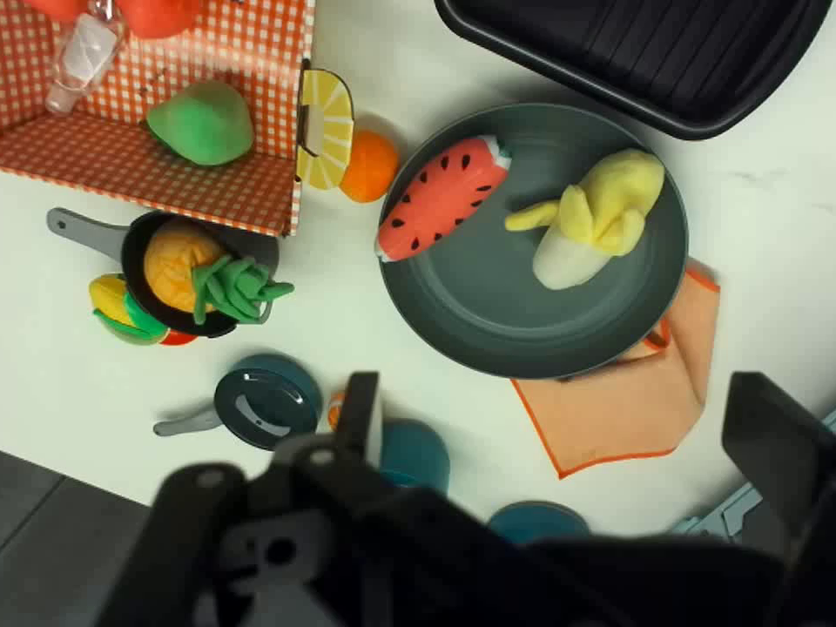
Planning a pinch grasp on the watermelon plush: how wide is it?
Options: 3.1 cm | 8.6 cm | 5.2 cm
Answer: 5.2 cm
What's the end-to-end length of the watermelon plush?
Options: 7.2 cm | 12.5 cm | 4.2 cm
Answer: 12.5 cm
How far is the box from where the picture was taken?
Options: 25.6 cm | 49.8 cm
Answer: 49.8 cm
